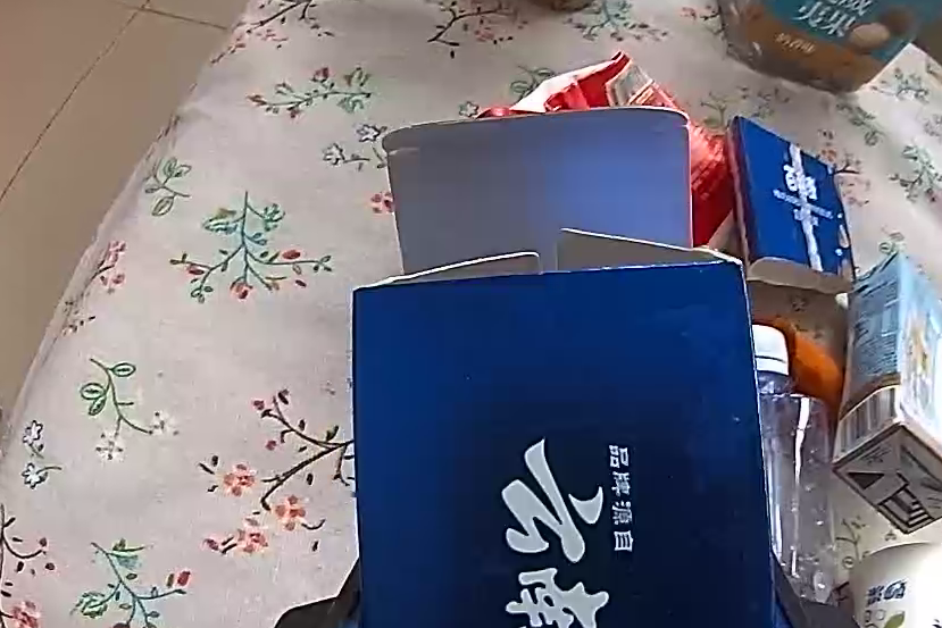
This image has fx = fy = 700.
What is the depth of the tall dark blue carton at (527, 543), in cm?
9.5
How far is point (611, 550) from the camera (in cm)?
8.9
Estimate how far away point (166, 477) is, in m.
0.20
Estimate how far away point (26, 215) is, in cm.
45.0
